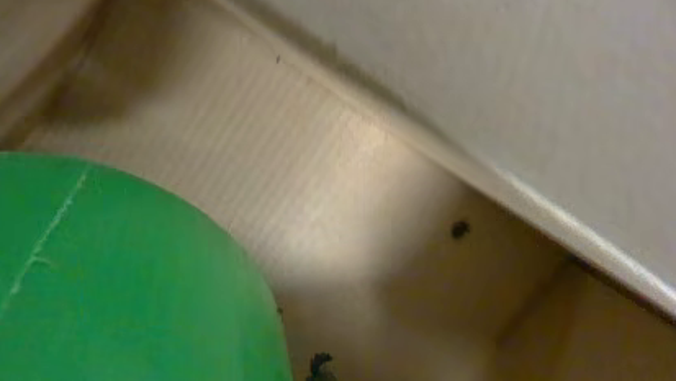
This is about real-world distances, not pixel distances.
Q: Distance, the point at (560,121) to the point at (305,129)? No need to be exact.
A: roughly 4 inches
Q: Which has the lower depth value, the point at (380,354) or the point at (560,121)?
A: The point at (560,121) is closest.
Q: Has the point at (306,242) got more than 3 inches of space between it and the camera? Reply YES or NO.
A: YES.
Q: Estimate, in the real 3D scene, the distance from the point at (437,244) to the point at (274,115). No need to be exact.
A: Straight line: 3 inches.
